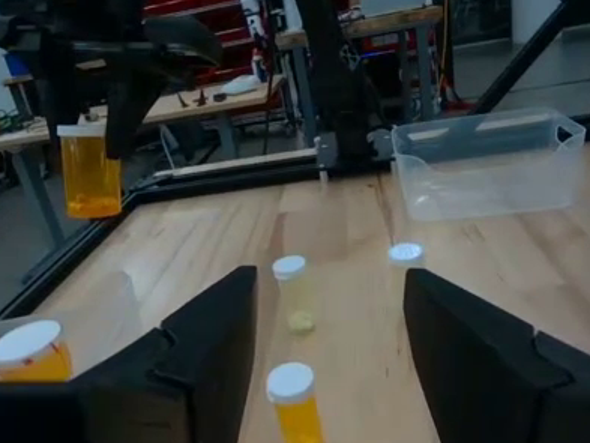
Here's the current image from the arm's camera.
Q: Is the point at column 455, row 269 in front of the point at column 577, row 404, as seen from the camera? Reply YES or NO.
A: NO.
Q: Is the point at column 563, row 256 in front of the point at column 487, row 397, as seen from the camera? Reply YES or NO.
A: NO.
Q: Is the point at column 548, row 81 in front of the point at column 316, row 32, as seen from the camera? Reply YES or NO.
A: NO.
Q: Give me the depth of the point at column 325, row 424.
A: 0.315 metres.
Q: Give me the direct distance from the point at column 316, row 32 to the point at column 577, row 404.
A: 0.646 metres.
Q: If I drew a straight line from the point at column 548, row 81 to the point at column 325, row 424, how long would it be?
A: 3.755 metres.
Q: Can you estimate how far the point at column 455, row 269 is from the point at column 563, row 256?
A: 0.097 metres.
